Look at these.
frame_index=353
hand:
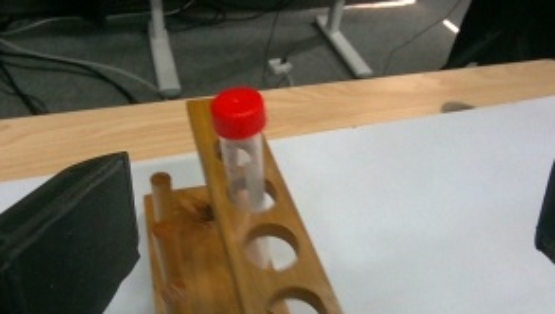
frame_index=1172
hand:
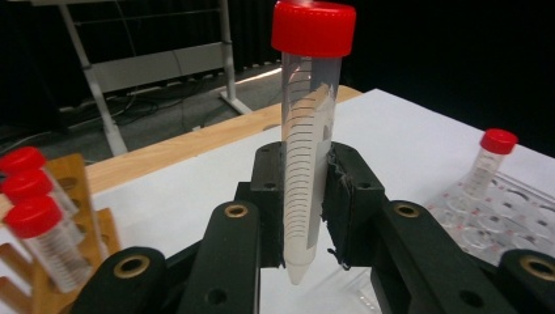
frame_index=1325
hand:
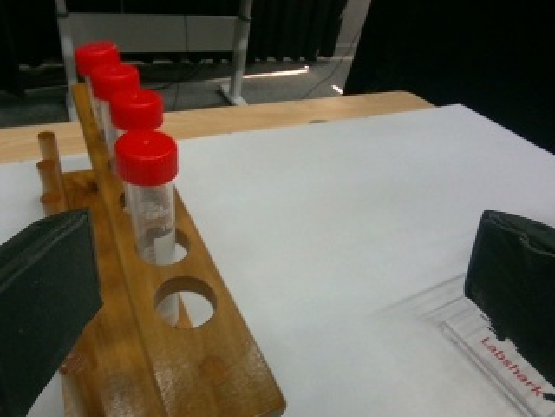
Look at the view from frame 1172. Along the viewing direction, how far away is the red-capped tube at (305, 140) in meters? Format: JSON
{"value_m": 0.08}
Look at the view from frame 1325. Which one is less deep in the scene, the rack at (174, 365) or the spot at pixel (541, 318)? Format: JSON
{"value": "spot at pixel (541, 318)"}
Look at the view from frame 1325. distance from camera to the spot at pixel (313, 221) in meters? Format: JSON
{"value_m": 0.32}
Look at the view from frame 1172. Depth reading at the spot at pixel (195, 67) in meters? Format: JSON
{"value_m": 1.70}
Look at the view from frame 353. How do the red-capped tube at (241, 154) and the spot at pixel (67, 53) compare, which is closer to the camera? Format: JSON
{"value": "red-capped tube at (241, 154)"}
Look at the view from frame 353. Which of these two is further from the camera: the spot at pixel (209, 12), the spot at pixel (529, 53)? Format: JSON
{"value": "spot at pixel (209, 12)"}
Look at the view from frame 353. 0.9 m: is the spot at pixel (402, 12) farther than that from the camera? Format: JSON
{"value": true}
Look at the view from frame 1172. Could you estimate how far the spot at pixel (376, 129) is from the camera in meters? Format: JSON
{"value_m": 0.46}
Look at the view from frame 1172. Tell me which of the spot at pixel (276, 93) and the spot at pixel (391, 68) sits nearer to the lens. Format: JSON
{"value": "spot at pixel (391, 68)"}
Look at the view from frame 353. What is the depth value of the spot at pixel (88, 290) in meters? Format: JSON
{"value_m": 0.07}
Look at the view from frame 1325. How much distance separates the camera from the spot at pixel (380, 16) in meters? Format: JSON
{"value_m": 1.37}
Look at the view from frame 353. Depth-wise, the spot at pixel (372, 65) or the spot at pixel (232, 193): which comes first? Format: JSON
{"value": "spot at pixel (232, 193)"}
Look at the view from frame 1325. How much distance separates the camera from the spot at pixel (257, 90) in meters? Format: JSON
{"value_m": 2.06}
